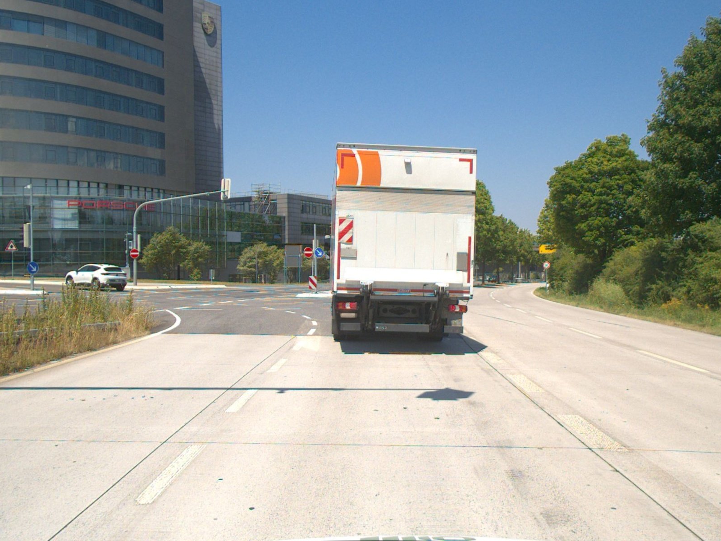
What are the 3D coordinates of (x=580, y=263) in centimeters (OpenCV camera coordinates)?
(1876, -61, 6167)

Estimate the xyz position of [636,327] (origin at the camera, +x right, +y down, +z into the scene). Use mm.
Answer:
(8322, 1626, 21739)

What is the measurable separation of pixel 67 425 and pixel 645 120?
32162 millimetres

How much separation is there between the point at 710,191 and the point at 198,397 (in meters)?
28.5

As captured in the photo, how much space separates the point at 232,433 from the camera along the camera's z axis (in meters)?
6.83

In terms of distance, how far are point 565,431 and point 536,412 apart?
91cm

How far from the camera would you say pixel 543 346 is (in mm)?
15190

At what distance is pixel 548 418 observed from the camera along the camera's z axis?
7634 millimetres

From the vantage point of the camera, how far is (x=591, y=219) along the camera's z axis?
51898mm

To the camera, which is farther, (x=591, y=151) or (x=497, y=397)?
(x=591, y=151)

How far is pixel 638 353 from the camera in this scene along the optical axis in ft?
46.8

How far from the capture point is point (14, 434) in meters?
6.68

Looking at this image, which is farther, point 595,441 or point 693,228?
point 693,228

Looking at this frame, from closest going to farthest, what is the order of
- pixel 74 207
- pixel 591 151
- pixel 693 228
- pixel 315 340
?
1. pixel 315 340
2. pixel 693 228
3. pixel 591 151
4. pixel 74 207

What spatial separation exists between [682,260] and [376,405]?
28.4 meters

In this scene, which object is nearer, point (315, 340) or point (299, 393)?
point (299, 393)

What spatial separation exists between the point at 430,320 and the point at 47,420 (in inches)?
292

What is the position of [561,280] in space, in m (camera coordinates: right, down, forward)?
(19.90, 0.94, 71.59)

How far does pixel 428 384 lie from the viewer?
976 cm

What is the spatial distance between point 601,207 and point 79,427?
49.3 m

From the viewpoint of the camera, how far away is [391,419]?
298 inches

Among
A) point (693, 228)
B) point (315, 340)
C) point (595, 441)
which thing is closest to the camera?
point (595, 441)

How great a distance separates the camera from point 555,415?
7808 mm
